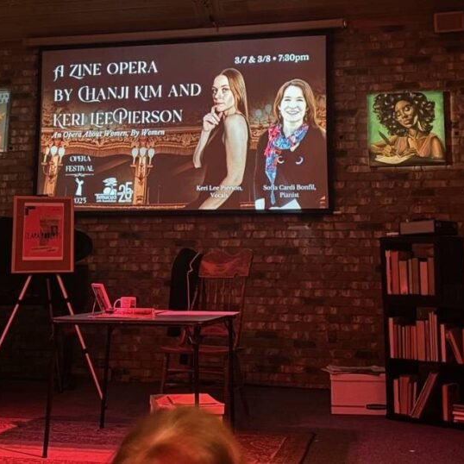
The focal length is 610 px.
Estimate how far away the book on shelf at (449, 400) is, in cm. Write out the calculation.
Endpoints: (449, 383), (449, 423)
True span ≈ 26.6 cm
Apparent span = 423 - 383 = 40 px
Distance = focal length * true span / apparent span = 610 * 26.6 / 40 = 405.6 cm
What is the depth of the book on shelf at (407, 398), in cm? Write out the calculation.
Endpoints: (405, 375), (405, 415)
True span ≈ 28.3 cm
Apparent span = 415 - 375 = 40 px
Distance = focal length * true span / apparent span = 610 * 28.3 / 40 = 431.6 cm
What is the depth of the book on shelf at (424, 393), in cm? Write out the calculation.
Endpoints: (434, 372), (414, 419)
True span ≈ 35.0 cm
Apparent span = sqrt((434 - 414)^2 + (419 - 372)^2) = 51 px
Distance = focal length * true span / apparent span = 610 * 35.0 / 51 = 418.6 cm
